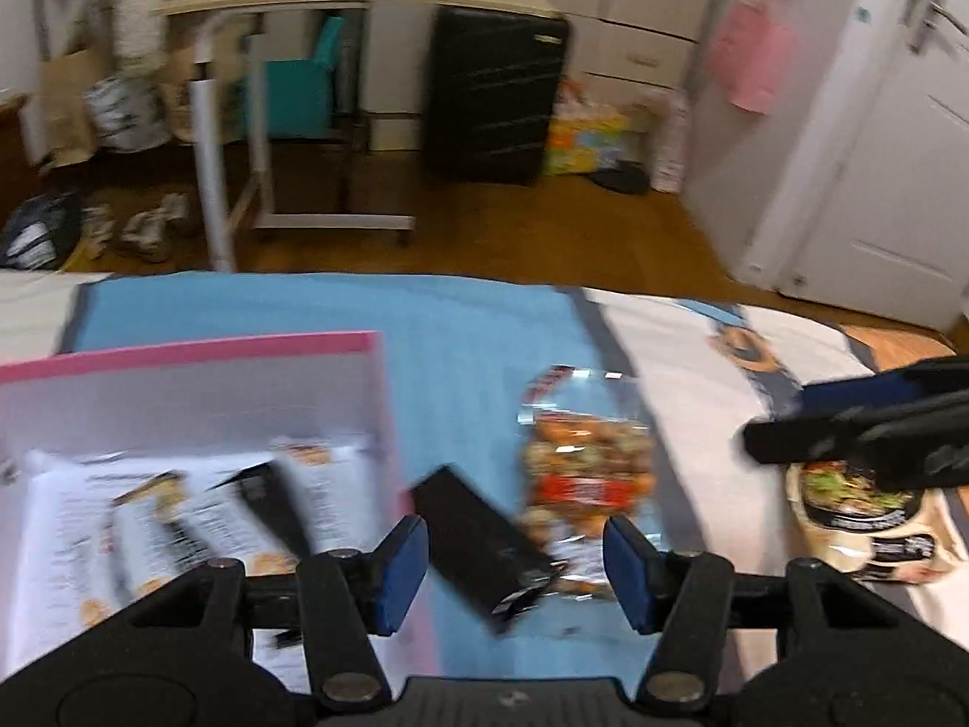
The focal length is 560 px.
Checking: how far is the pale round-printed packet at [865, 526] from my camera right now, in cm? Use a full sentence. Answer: The camera is separated from the pale round-printed packet at [865, 526] by 34.4cm.
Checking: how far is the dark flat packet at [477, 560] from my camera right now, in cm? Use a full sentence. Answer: The camera is separated from the dark flat packet at [477, 560] by 32.4cm.
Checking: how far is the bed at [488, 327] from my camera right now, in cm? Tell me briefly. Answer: The camera is separated from the bed at [488, 327] by 48.7cm.
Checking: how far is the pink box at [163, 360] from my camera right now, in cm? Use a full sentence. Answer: The camera is separated from the pink box at [163, 360] by 27.6cm.
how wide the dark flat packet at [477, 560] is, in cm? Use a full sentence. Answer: The breadth of the dark flat packet at [477, 560] is about 5.4cm.
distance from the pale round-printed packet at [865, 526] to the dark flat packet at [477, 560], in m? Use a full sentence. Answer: The distance of the pale round-printed packet at [865, 526] from the dark flat packet at [477, 560] is about 0.286m.
